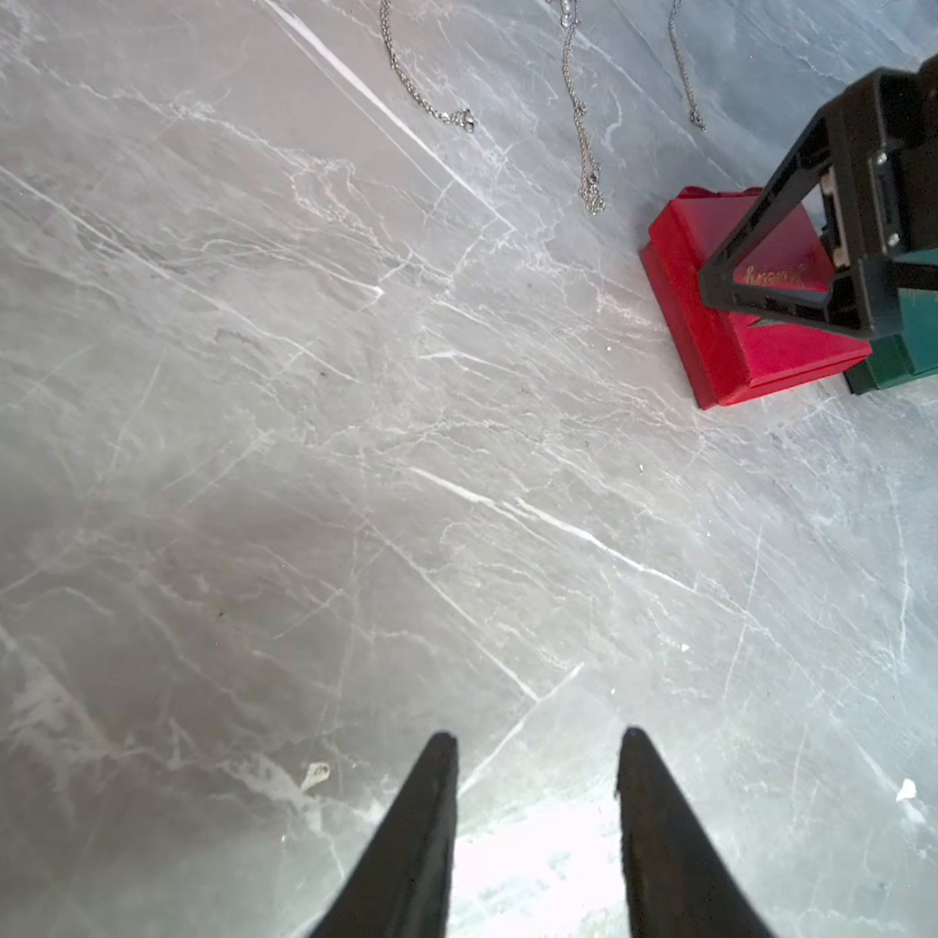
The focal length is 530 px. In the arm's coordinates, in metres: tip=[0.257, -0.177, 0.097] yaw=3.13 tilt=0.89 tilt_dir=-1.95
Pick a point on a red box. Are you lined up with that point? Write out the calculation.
Red box: pixel (742, 359)
Going straight down, the gripper lands at: (436, 715)
Gap right in the picture: about 0.113 m
Gap up in the picture: about 0.127 m
Picture right, in the arm's axes = (cos(yaw), sin(yaw)) = (cos(3.13), sin(3.13)) = (-1.000, 0.012)
Picture up, in the arm's axes = (-sin(yaw), cos(yaw)) = (-0.012, -1.000)
Move = gap right * picture right + gap up * picture up = 0.113 * (-1.000, 0.012) + 0.127 * (-0.012, -1.000) = (-0.115, -0.126) m
Goal = tip + move = (0.257, -0.177) + (-0.115, -0.126) = (0.142, -0.303) m
Length of the move = sqrt((-0.115)^2 + (-0.126)^2) = 0.171 m
Lined up (within 0.02 m)? 0.171 >= 0.02, so no
